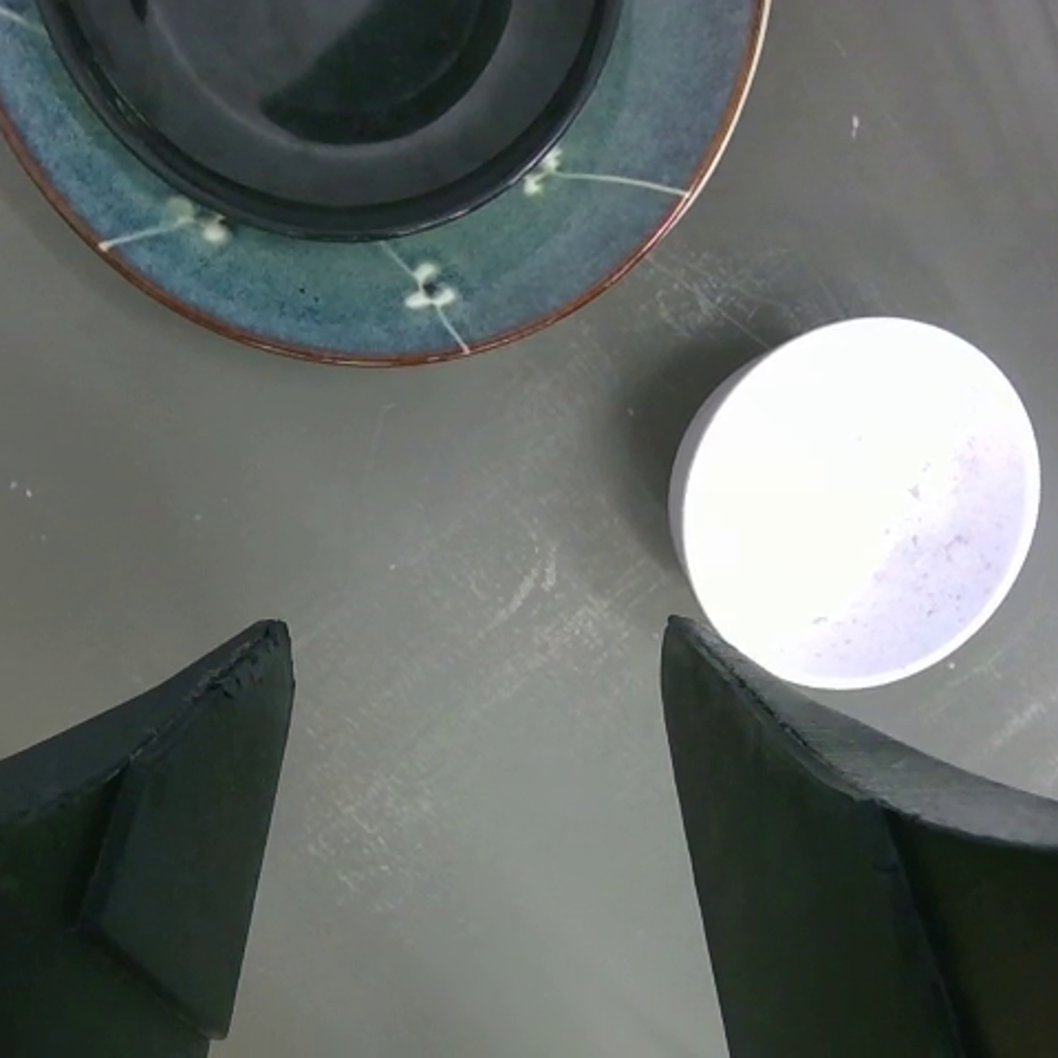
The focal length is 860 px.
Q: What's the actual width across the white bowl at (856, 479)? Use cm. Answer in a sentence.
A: Edge to edge, the white bowl at (856, 479) spans 10.9 cm.
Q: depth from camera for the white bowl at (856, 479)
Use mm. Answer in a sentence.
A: The distance from the camera to the white bowl at (856, 479) is 297 mm.
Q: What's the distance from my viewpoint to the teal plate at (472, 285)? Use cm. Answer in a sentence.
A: Seen from the camera, the teal plate at (472, 285) lies at a depth of 24.7 cm.
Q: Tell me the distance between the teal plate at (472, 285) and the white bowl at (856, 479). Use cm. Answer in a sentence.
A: The Euclidean distance from the teal plate at (472, 285) to the white bowl at (856, 479) measures 15.1 cm.
